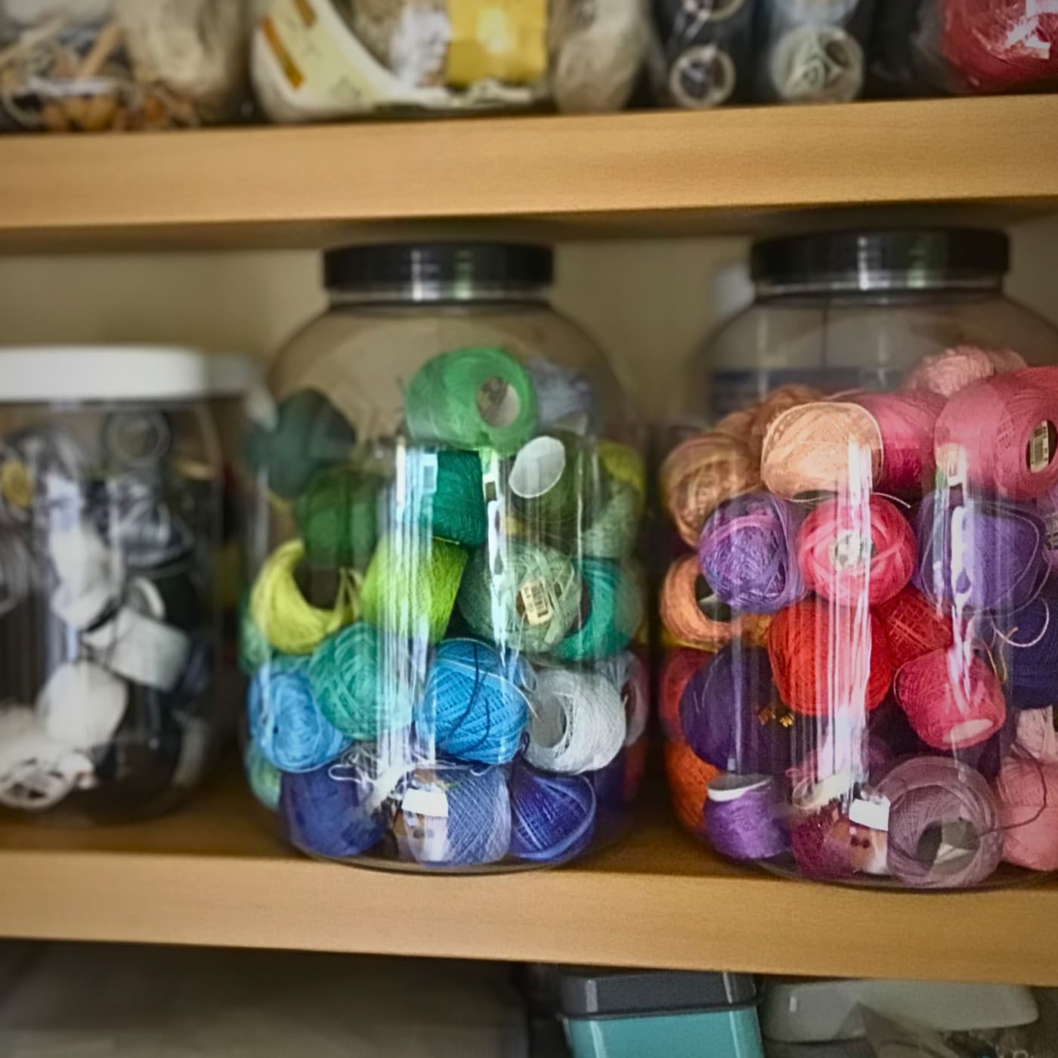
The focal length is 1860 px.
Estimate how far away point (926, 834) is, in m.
0.736
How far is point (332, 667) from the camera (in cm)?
76.5
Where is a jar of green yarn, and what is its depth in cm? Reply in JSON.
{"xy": [442, 569], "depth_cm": 76.3}
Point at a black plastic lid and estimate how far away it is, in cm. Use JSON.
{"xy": [883, 257], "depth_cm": 80.5}
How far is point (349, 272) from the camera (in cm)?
82.1
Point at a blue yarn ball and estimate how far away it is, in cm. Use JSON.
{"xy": [474, 703], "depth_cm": 74.8}
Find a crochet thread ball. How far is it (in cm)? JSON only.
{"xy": [472, 401], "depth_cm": 77.3}
